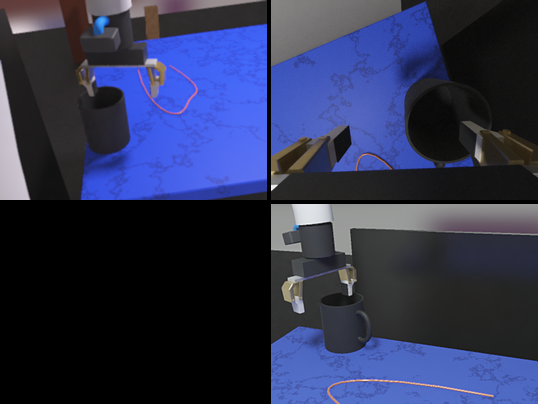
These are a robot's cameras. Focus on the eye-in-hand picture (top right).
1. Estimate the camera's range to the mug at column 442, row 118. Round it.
23 cm.
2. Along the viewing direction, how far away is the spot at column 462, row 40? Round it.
71 cm.
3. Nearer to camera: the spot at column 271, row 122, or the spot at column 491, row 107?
The spot at column 271, row 122.
